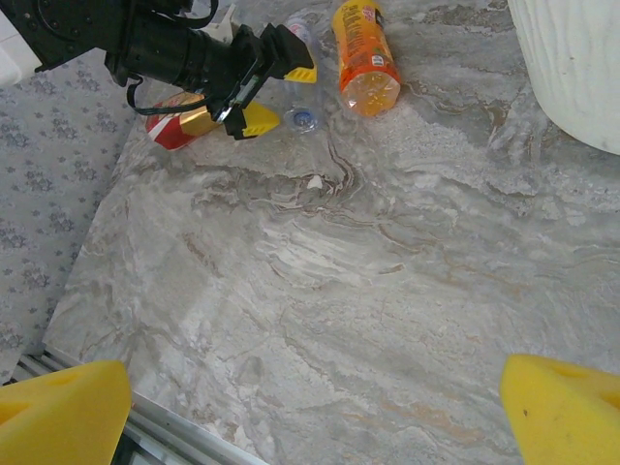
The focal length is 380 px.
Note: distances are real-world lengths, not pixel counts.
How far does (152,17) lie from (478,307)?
36.9cm

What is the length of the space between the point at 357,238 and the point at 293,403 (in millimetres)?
170

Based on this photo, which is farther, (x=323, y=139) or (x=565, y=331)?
(x=323, y=139)

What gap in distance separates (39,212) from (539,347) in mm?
822

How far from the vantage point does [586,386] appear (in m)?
0.072

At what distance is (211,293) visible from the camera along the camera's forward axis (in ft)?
1.548

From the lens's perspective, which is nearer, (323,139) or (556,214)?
(556,214)

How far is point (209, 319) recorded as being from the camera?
0.457 meters

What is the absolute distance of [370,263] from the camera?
1.193 feet

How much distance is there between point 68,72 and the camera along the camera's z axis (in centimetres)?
74.4

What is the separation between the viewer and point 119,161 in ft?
2.512

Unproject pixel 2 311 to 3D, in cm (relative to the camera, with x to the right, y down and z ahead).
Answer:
(-55.5, 14.1, 67.3)

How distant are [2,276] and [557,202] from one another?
0.842 m

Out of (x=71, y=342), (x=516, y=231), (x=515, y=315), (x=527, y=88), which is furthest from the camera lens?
(x=71, y=342)

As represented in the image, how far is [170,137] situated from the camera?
0.600 metres

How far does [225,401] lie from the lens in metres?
0.400

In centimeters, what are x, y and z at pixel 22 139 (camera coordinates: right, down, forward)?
(-53.0, -17.1, 68.8)
